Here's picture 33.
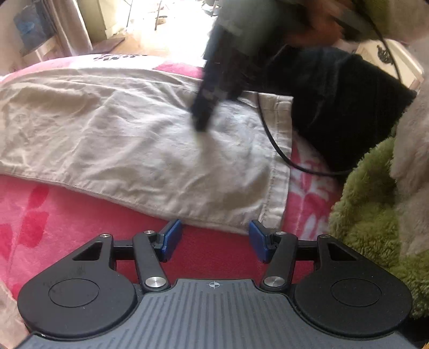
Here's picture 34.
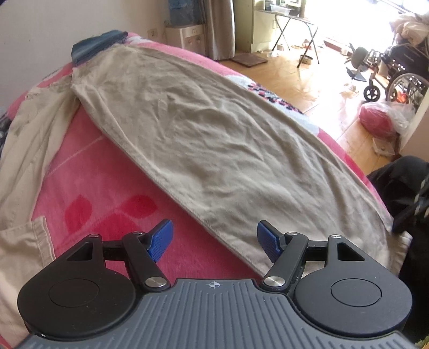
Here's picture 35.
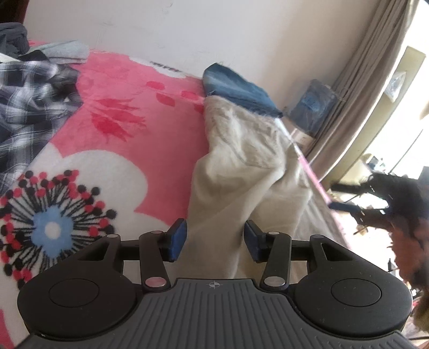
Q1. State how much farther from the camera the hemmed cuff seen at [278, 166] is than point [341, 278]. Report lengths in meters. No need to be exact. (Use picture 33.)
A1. 0.14

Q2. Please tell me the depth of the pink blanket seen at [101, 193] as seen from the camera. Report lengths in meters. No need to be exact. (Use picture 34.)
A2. 0.22

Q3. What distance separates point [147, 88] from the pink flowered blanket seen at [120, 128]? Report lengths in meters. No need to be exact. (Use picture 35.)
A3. 0.19

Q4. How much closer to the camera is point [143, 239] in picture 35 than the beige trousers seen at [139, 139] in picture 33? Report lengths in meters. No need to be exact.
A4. 0.11

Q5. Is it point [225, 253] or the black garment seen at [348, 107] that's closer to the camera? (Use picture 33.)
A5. point [225, 253]

